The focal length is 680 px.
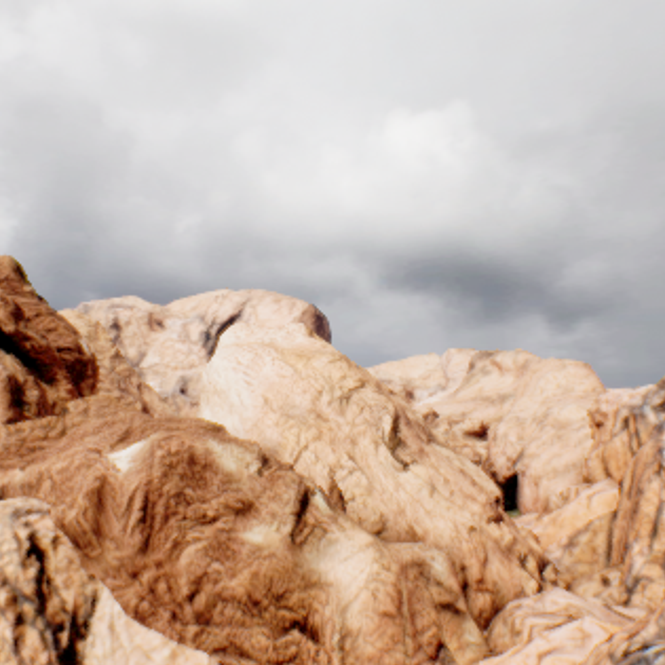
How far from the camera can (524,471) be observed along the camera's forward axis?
231 ft

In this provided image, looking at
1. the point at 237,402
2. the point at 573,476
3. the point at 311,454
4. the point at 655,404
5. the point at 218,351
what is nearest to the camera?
the point at 311,454

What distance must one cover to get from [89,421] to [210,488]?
381 inches

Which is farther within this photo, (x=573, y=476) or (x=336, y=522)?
(x=573, y=476)

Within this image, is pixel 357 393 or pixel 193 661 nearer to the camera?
pixel 193 661

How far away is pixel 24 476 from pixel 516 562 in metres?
25.0

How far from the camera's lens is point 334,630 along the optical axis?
1122 inches

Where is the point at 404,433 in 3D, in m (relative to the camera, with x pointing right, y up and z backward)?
(3.99, -5.48, -39.40)

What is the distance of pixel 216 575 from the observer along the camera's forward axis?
2815 centimetres

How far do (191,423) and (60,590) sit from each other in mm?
9036

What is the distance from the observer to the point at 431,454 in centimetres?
4054

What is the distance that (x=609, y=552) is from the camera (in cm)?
4912

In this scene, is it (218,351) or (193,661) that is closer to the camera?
(193,661)

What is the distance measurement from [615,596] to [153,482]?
26.7m

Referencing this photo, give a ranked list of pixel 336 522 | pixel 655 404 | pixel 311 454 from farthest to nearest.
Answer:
pixel 655 404 > pixel 311 454 > pixel 336 522

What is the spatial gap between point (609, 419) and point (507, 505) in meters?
20.0

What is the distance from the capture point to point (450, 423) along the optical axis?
8072 centimetres

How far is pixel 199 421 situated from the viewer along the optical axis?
110 ft

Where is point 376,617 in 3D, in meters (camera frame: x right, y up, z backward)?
(1.72, -11.23, -29.00)

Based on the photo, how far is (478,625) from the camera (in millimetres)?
32548

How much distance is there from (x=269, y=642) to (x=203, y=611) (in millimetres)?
2803

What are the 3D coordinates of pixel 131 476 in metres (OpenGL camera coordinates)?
(-8.38, -5.79, -28.87)

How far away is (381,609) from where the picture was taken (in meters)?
29.2
